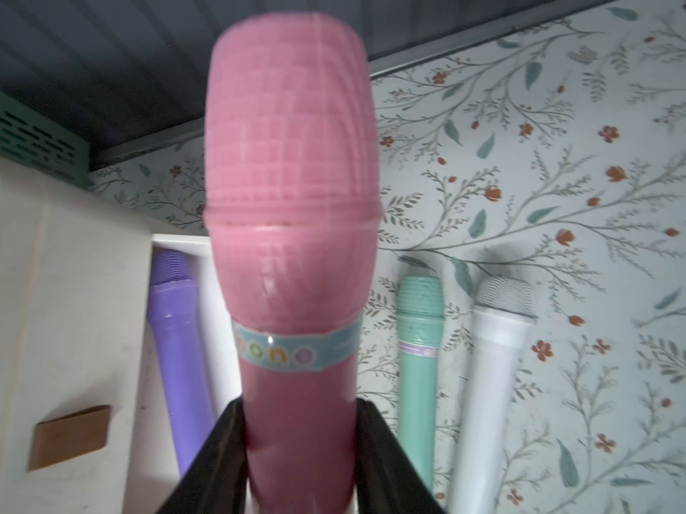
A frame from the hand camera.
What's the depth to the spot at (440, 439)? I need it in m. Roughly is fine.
About 0.30 m from the camera.
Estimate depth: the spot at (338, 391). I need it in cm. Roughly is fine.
Approximately 7 cm.
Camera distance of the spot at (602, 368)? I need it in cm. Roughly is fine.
Somewhere near 30 cm.
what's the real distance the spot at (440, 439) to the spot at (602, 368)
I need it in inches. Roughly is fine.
Best guess: 6 in.
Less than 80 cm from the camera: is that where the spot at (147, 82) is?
Yes.
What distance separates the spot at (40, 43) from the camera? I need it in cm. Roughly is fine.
28 cm, roughly.
